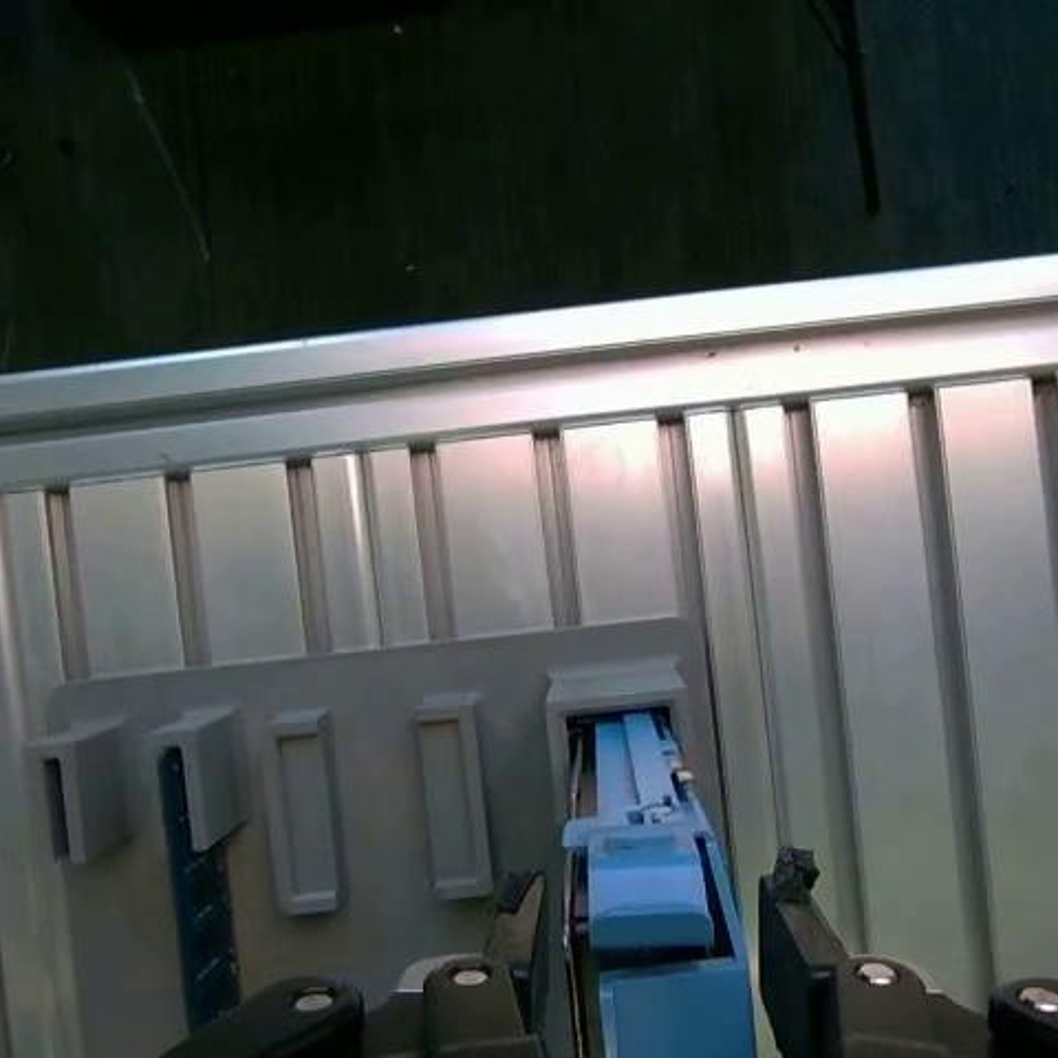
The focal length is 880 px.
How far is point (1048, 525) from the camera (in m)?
0.28
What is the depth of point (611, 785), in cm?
17.6
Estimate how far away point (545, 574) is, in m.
0.27
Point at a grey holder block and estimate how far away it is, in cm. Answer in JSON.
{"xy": [450, 750], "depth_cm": 26.0}
